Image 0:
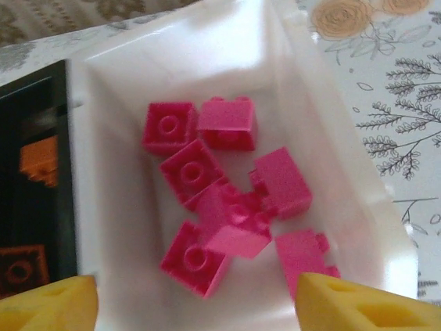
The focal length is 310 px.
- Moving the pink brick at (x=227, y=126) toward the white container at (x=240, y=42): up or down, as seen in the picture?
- Up.
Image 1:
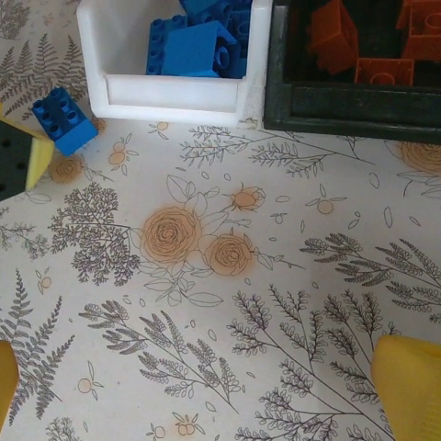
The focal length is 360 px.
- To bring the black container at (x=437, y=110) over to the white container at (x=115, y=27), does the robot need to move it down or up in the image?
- Up.
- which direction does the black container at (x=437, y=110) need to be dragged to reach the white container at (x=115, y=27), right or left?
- Left.
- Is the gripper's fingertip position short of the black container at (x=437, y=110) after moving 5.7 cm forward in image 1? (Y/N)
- Y.
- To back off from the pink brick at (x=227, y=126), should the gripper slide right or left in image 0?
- Left.
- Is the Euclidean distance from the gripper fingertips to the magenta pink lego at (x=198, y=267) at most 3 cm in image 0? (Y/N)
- N.
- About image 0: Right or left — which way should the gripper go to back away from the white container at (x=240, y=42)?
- Left.
